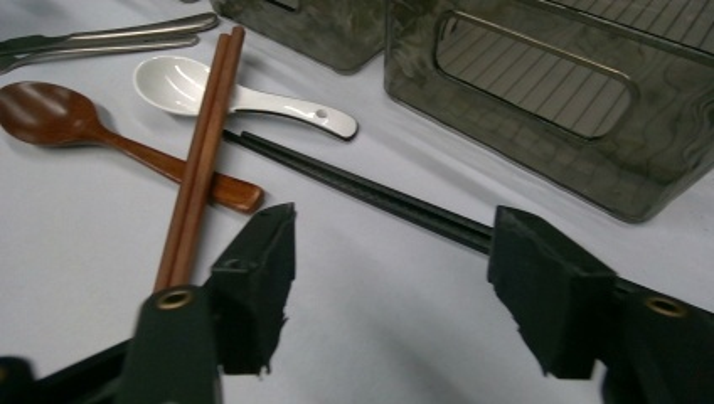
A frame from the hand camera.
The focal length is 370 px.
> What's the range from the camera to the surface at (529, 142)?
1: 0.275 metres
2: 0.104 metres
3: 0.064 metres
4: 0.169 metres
4
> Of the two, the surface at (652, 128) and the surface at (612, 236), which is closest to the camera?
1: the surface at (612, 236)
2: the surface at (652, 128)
2
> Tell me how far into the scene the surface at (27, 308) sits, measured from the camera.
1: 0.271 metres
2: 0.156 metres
2
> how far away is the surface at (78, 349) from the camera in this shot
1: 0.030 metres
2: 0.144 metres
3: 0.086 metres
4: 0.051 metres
2
